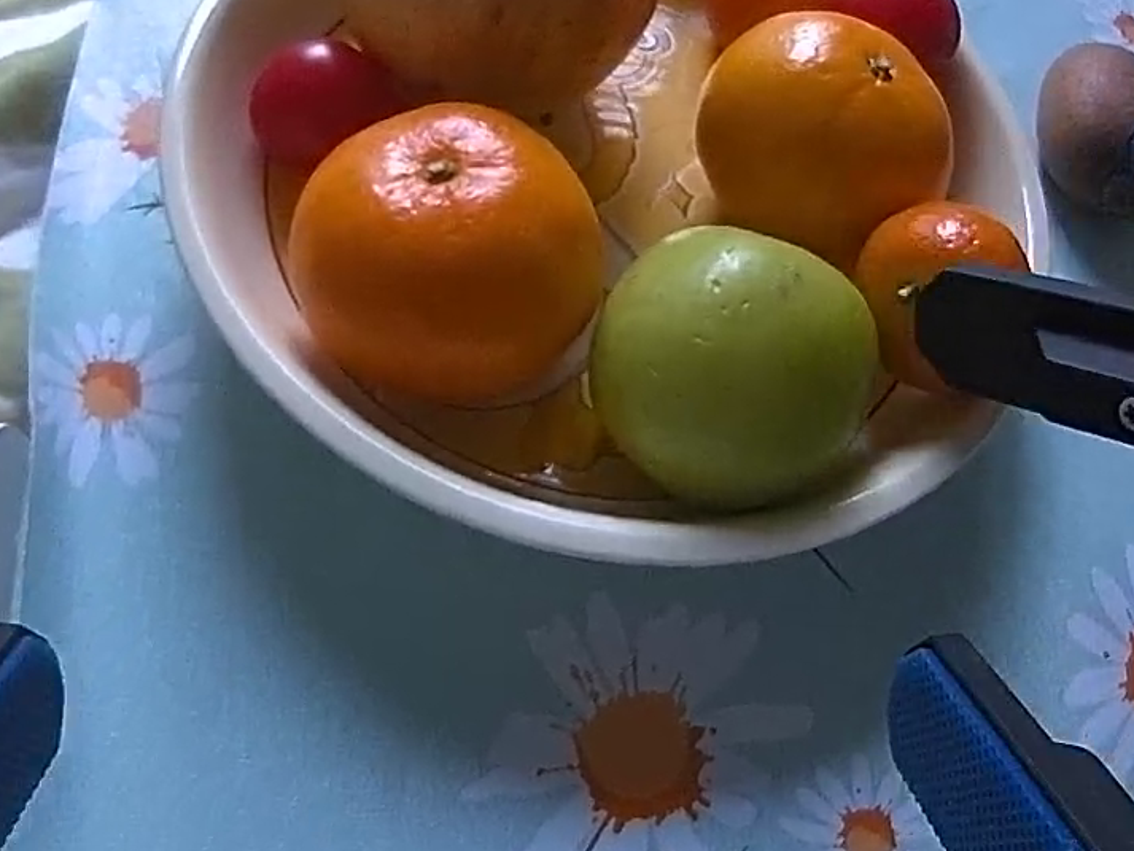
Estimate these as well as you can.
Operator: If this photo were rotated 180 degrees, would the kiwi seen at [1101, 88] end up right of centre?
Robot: no
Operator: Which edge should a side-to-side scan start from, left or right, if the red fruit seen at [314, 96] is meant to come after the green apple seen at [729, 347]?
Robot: right
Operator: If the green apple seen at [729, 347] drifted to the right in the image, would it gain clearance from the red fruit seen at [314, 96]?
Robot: yes
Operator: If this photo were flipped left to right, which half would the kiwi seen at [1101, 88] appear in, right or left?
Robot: left
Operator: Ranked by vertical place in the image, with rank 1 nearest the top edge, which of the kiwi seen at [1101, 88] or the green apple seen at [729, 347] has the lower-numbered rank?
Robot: the kiwi
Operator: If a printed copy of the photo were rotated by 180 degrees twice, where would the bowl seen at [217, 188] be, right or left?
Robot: left
